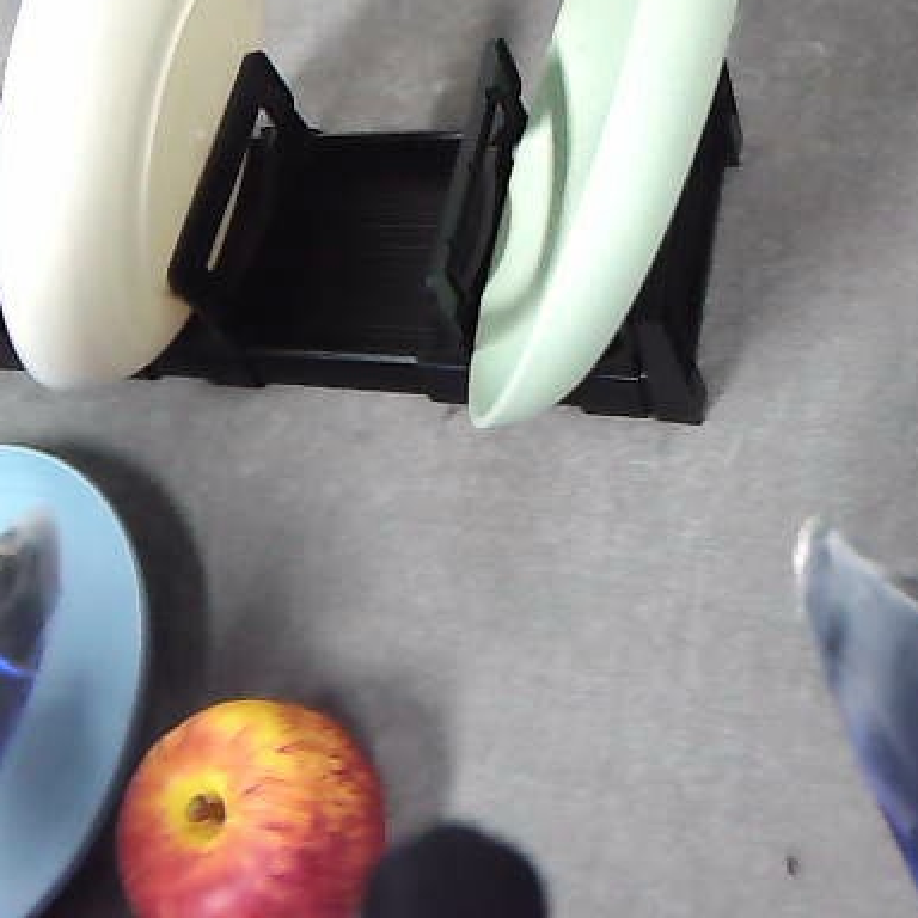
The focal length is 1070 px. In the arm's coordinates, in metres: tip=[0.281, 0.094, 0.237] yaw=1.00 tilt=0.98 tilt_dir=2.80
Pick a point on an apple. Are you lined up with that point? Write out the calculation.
Apple: pixel (252, 809)
Going straight down, the gripper lands at: (681, 832)
Gap right in the image ≈ -0.107 m
Gap up in the image ≈ 0.002 m
Image right, in the arm's axes = (cos(yaw), sin(yaw)) = (cos(1.00), sin(1.00)) = (0.540, 0.841)
Image up, in the arm's axes = (-sin(yaw), cos(yaw)) = (-0.841, 0.540)
Move = gap right × image right + gap up × image up = -0.107 × (0.540, 0.841) + 0.002 × (-0.841, 0.540) = (-0.059, -0.089) m
Target = tip + move = (0.281, 0.094) + (-0.059, -0.089) = (0.222, 0.005) m
Distance to move = √((-0.059)² + (-0.089)²) = 0.107 m
Lined up (within 0.02 m)? 0.107 ≥ 0.02, so no
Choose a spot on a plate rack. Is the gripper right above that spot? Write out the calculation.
Plate rack: pixel (338, 249)
Going straight down, the gripper lands at: (681, 832)
Gap right in the image ≈ -0.114 m
Gap up in the image ≈ 0.229 m
Image right, in the arm's axes = (cos(yaw), sin(yaw)) = (cos(1.00), sin(1.00)) = (0.540, 0.841)
Image up, in the arm's axes = (-sin(yaw), cos(yaw)) = (-0.841, 0.540)
Move = gap right × image right + gap up × image up = -0.114 × (0.540, 0.841) + 0.229 × (-0.841, 0.540) = (-0.254, 0.028) m
Target = tip + move = (0.281, 0.094) + (-0.254, 0.028) = (0.027, 0.122) m
Distance to move = √((-0.254)² + 0.028²) = 0.256 m
Lined up (within 0.02 m)? 0.256 ≥ 0.02, so no
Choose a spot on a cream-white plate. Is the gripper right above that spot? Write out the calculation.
Cream-white plate: pixel (123, 108)
Going straight down, the gripper lands at: (681, 832)
Gap right in the image ≈ -0.116 m
Gap up in the image ≈ 0.173 m
Image right, in the arm's axes = (cos(yaw), sin(yaw)) = (cos(1.00), sin(1.00)) = (0.540, 0.841)
Image up, in the arm's axes = (-sin(yaw), cos(yaw)) = (-0.841, 0.540)
Move = gap right × image right + gap up × image up = -0.116 × (0.540, 0.841) + 0.173 × (-0.841, 0.540) = (-0.208, -0.004) m
Target = tip + move = (0.281, 0.094) + (-0.208, -0.004) = (0.073, 0.090) m
Distance to move = √((-0.208)² + (-0.004)²) = 0.208 m
Lined up (within 0.02 m)? 0.208 ≥ 0.02, so no
